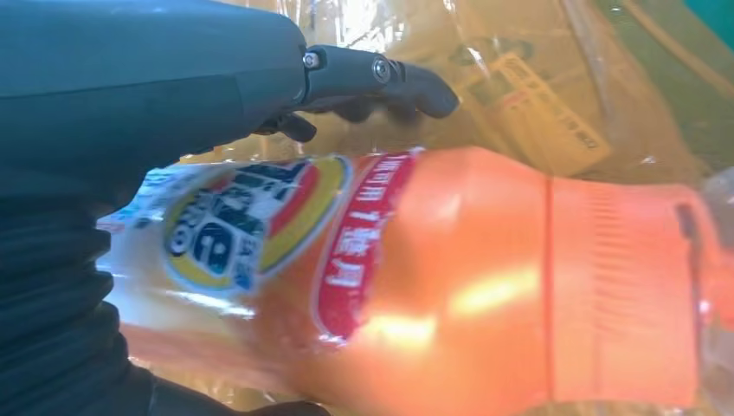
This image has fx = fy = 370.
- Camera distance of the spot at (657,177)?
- I'd say 133 mm.
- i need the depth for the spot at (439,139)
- The depth is 180 mm.
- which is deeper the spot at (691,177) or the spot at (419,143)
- The spot at (419,143) is further away.
